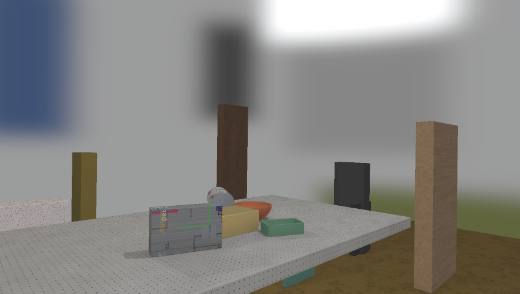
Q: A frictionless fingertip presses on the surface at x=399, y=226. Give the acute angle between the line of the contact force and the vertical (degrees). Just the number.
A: 90
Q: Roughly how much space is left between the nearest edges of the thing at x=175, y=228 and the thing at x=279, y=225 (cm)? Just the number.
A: 11.5
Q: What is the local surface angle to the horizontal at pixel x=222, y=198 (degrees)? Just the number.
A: 90
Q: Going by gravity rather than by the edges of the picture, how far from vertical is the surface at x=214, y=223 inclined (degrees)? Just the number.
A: 0
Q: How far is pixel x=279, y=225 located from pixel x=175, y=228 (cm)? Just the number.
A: 22.9
